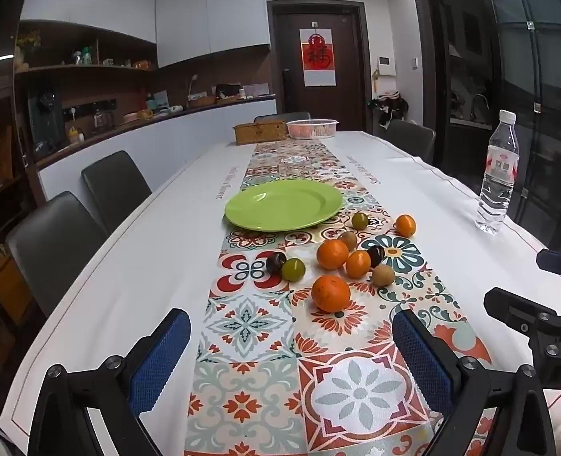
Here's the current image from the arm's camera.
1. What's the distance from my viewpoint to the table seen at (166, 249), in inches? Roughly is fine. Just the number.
16
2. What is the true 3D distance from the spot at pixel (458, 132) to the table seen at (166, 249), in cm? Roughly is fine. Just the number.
248
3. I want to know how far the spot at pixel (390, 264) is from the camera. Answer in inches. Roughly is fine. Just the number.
12
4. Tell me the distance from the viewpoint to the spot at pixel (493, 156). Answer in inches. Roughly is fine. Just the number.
11
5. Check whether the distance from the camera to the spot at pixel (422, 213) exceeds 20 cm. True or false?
True.
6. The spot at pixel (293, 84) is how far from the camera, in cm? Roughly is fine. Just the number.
225
